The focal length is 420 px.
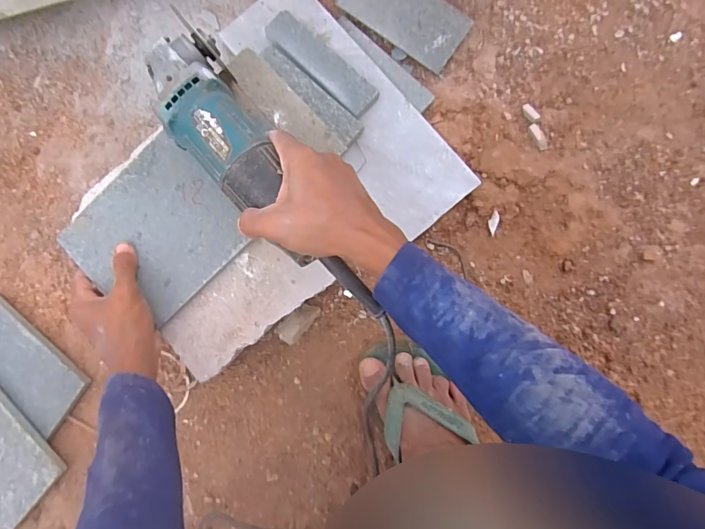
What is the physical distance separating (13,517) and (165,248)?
42.6 cm

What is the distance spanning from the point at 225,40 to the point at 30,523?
67.4cm

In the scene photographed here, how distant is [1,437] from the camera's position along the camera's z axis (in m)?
0.517

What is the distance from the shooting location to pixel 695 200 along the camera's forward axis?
508 mm

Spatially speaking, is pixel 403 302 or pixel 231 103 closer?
pixel 403 302

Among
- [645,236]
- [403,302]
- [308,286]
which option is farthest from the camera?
[645,236]

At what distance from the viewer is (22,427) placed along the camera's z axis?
51.1cm

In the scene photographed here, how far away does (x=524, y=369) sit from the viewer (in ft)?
0.915

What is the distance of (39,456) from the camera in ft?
1.660

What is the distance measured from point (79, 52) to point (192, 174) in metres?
0.291

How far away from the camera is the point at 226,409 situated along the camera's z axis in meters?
0.525

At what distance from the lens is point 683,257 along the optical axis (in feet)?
1.651

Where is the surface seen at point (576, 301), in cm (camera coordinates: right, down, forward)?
(25.1, 4.0, 51.0)

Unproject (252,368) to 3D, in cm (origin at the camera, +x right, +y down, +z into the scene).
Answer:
(-12.7, 12.7, 52.2)

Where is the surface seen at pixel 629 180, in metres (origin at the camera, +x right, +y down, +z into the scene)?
(0.312, -0.098, 0.510)

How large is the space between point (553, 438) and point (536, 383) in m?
0.033

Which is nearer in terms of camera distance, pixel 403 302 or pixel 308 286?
pixel 403 302

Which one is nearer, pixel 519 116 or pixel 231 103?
pixel 231 103

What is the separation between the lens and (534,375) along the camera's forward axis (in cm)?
27.8

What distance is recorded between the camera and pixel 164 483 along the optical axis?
34.5 cm

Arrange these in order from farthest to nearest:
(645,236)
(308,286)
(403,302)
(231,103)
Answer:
(645,236)
(308,286)
(231,103)
(403,302)

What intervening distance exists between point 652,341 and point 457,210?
0.254m

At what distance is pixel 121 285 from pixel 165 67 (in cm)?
21.2
